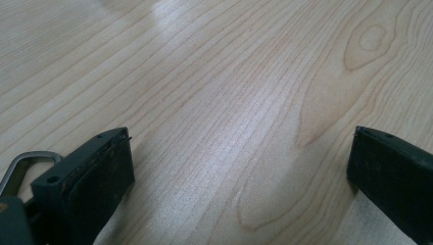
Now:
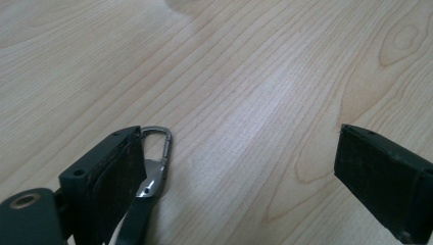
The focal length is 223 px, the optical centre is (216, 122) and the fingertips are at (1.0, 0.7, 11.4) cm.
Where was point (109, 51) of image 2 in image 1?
[5, 52]
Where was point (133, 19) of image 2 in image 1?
[45, 15]
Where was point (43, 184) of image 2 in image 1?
out of view
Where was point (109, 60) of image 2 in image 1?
[1, 63]
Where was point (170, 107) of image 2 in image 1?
[72, 125]
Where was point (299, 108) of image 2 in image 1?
[246, 123]
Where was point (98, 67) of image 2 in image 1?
out of view
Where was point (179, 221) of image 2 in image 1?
out of view
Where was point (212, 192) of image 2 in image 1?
out of view
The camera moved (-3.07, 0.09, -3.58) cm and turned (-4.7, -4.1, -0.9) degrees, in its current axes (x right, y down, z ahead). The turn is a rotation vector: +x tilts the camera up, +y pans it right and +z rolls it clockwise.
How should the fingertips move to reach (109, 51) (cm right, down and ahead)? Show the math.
Match in image 1: (5, 52)
Lens distortion: small
Corrected for the turn = (5, 52) rotated by (4.7, 4.1, 0.9) degrees = (29, 33)
Shift in x = 29 − 109 = -80 px
Pixels from centre = 29 − 216 = -187 px
Depth = (focal length × move right − pixels from centre × move ahead) / shift = (223 × (-3.07) − (-187) × (-3.58)) / (-80) = (-684.61 − 669.46) / (-80) = -1354.07 / (-80) = 16.9 cm
Right of the camera ≈ -8.2 cm
Down from the camera ≈ -5.5 cm
Offset = (right, down, depth) − fingertips = (-8.2, -5.5, 16.9) − (1.0, 0.7, 11.4) = (-9.2, -6.2, 5.5) cm
Between the fingers? no
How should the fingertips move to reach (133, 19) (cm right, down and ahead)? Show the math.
Match in image 1: (45, 15)
Lens distortion: small
Corrected for the turn = (45, 15) rotated by (4.7, 4.1, 0.9) degrees = (64, -5)
Shift in x = 64 − 133 = -69 px
Pixels from centre = 64 − 216 = -152 px
Depth = (focal length × move right − pixels from centre × move ahead) / shift = (223 × (-3.07) − (-152) × (-3.58)) / (-69) = (-684.61 − 544.16) / (-69) = -1228.77 / (-69) = 17.8 cm
Right of the camera = (x − centre x) × depth / focal length = (133 − 216) × 17.8 / 223 = -6.6 cm
Down from the camera = (y − centre y) × depth / focal length = (19 − 122) × 17.8 / 223 = -8.2 cm
Offset = (right, down, depth) − fingertips = (-6.6, -8.2, 17.8) − (1.0, 0.7, 11.4) = (-7.6, -8.9, 6.4) cm
Between the fingers? no
